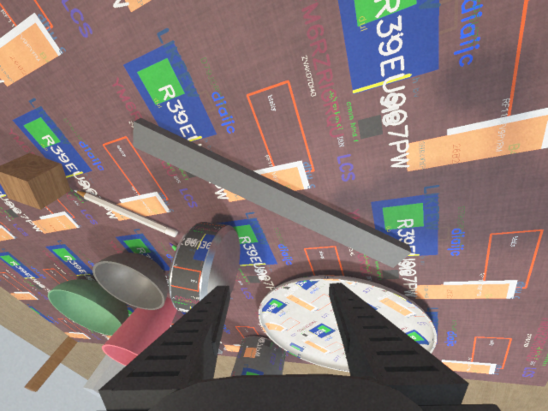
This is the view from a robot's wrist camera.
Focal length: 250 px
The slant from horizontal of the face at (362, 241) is 0°.
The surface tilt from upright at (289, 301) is 90°.
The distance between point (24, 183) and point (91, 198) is 2.1 inches.
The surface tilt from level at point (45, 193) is 90°.
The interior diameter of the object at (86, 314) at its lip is 4.7 inches.
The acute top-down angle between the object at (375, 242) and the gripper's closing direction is 24°.
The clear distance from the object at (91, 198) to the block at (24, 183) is 0.4 inches.
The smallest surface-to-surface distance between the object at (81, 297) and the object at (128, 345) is 0.7 inches.
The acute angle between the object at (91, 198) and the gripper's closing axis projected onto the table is 22°.
